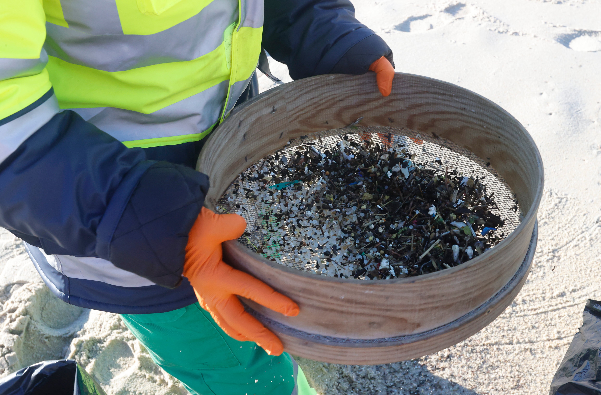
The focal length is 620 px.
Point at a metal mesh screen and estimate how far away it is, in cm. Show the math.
Location: (377, 135)
Opposite edges: (219, 202), (488, 163)
Size in pixels = √((488 − 219)² + (202 − 163)²) = 272 px
Actual size ≈ 38.0 cm
Depth = focal length × actual size ÷ size in pixels = 620 × 38.0 ÷ 272 = 86.6 cm
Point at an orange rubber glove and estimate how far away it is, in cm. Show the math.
Location: (230, 282)
Opposite edges: (195, 222), (272, 354)
Size in pixels = √((272 − 195)² + (354 − 222)²) = 153 px
Actual size ≈ 15.2 cm
Depth = focal length × actual size ÷ size in pixels = 620 × 15.2 ÷ 153 = 61.6 cm
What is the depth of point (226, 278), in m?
0.617
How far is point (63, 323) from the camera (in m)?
1.129
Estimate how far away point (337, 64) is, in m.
0.812
